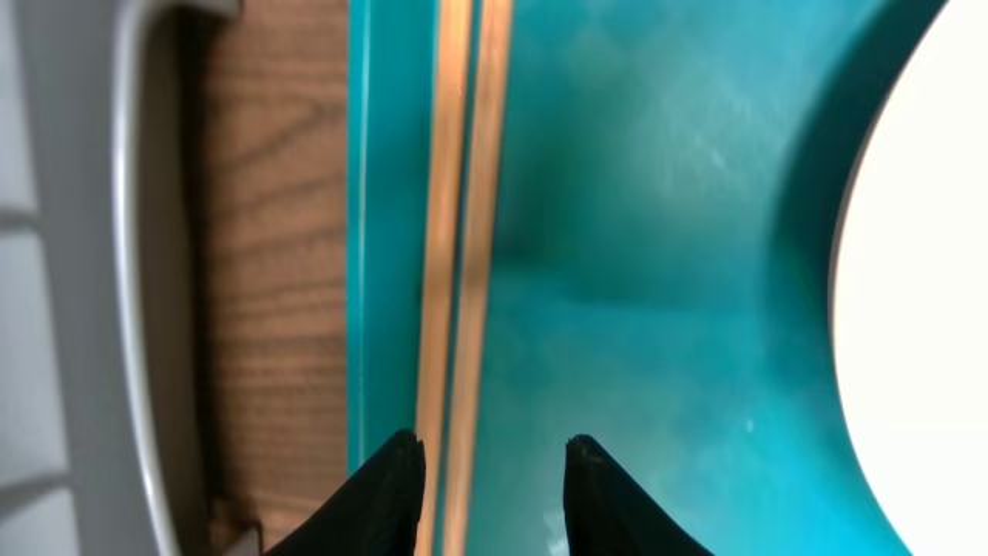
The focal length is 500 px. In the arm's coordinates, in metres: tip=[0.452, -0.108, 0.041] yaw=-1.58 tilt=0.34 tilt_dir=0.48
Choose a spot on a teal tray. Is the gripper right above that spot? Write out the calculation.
Teal tray: pixel (695, 105)
Where the gripper would land: (517, 378)
Error right in the image ≈ 0.040 m
Error up in the image ≈ 0.070 m
Image right, in the arm's axes = (cos(yaw), sin(yaw)) = (cos(-1.58), sin(-1.58)) = (-0.009, -1.000)
Image up, in the arm's axes = (-sin(yaw), cos(yaw)) = (1.000, -0.009)
Move = error right × image right + error up × image up = 0.040 × (-0.009, -1.000) + 0.070 × (1.000, -0.009) = (0.070, -0.041) m
Target = tip + move = (0.452, -0.108) + (0.070, -0.041) = (0.522, -0.149) m
Length of the move = √(0.070² + (-0.041)²) = 0.081 m
Lined up (within 0.02 m)? 0.081 ≥ 0.02, so no
